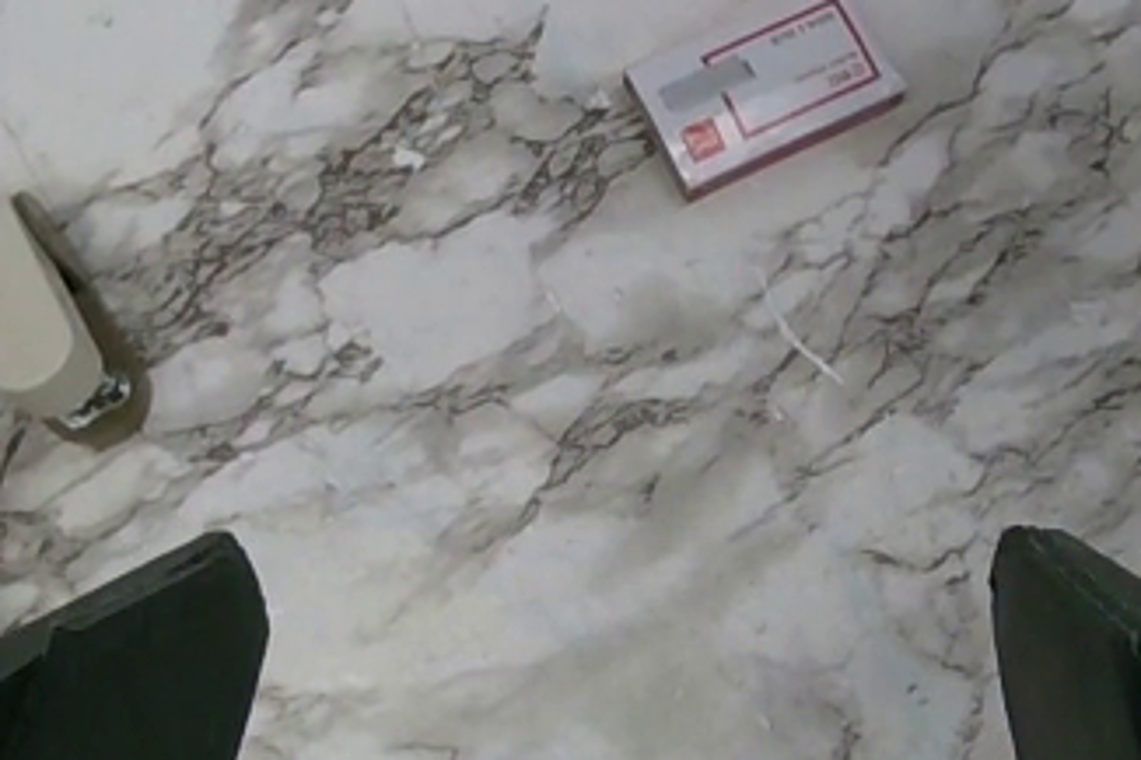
From the camera, how far is the small box at [792, 71]? Measure in inches.
Answer:
The small box at [792, 71] sits about 14.7 inches away.
How wide do my fingers need to spread to hold the small box at [792, 71]? Measure in inches.
Answer:
Somewhere near 1.5 inches.
how long the small box at [792, 71] in real life
Measure in inches.
Answer:
around 2.5 inches
